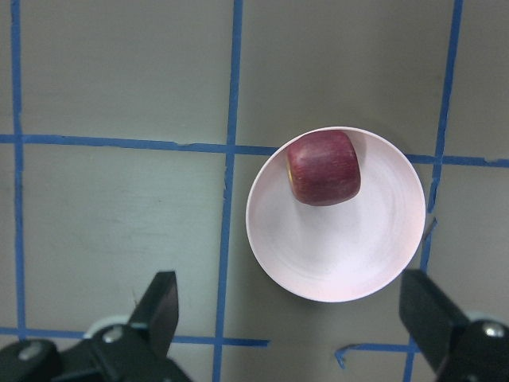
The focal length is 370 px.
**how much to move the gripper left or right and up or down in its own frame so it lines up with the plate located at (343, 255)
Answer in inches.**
Right: 3.1 in, down: 3.8 in

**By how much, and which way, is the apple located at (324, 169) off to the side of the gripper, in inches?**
Right: 1.7 in

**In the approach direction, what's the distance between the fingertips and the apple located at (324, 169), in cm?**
19.7 cm

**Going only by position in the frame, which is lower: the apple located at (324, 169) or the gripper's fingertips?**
The gripper's fingertips

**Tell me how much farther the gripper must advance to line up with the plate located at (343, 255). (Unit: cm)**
26.7 cm

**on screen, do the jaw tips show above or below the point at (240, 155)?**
Below

